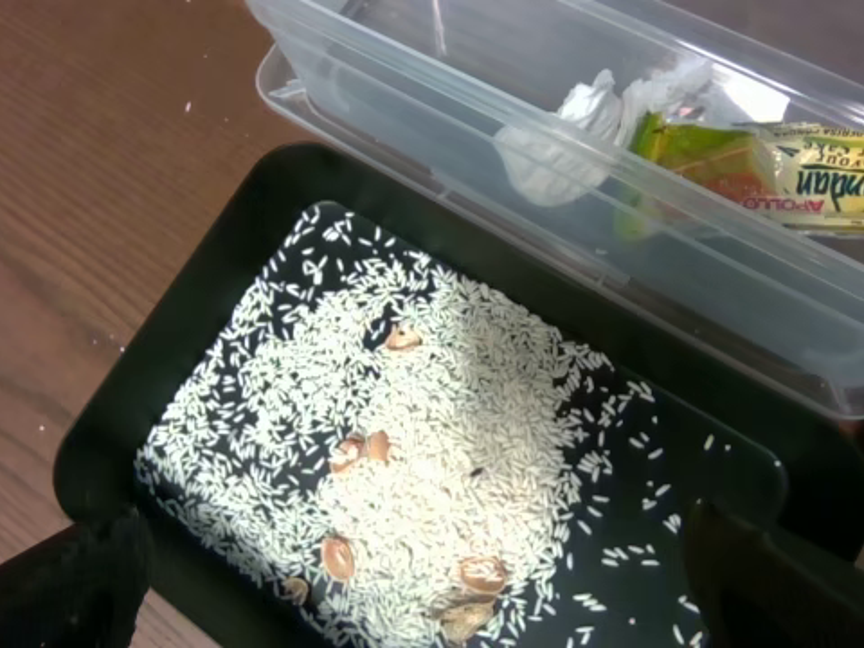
Operator: remaining gripper advance to the black tray at pixel [121, 414]? Report lengths in meters.
Robot: Around 0.143 m
Operator: Need the left-right offset of the black tray at pixel [121, 414] wrt the fingertips. Report lengths in meters.
Robot: Left: 0.128 m
